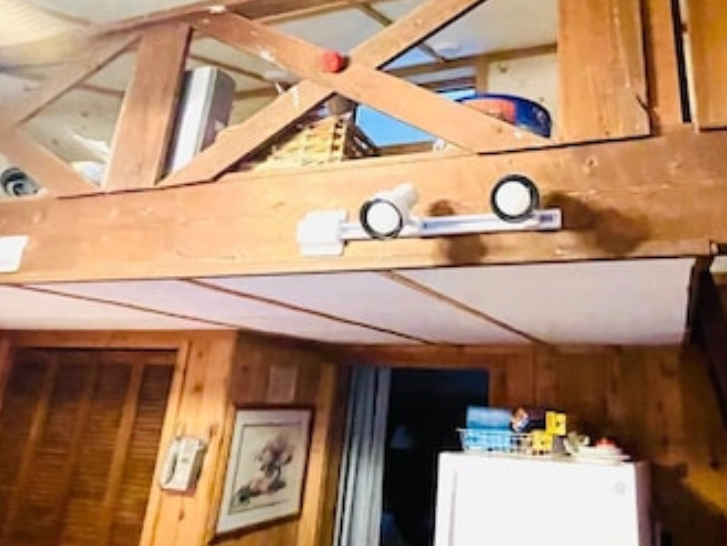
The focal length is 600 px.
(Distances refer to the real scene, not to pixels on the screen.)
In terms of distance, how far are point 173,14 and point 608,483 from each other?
173cm

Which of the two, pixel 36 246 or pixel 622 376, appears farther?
pixel 622 376

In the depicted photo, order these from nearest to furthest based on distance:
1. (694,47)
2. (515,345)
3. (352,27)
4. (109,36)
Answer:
1. (694,47)
2. (109,36)
3. (352,27)
4. (515,345)

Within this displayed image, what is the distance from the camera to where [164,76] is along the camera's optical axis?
1.58 meters

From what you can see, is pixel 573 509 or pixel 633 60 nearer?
pixel 633 60

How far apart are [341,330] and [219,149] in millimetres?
1086

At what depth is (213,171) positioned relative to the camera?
1.40m

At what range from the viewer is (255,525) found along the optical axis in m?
2.68

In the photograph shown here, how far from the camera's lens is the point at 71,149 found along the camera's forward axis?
124 inches

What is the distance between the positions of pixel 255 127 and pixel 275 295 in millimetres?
428

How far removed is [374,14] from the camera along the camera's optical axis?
199cm

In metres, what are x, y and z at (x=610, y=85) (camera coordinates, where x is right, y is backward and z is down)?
(0.45, -0.99, -0.34)

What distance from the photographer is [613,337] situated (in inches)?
80.4

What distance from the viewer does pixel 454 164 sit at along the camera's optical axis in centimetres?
112

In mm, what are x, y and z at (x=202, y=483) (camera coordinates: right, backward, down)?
(-556, -2525, 749)

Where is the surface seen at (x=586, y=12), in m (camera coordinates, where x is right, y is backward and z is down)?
(0.43, -1.04, -0.50)

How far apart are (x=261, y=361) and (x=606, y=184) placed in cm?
200

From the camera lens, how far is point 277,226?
128 cm

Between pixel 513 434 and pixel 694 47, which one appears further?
pixel 513 434

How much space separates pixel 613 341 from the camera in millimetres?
2159

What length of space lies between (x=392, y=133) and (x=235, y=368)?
1.11 meters

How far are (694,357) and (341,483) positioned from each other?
1718mm

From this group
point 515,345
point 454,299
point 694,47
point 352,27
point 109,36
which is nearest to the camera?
point 694,47
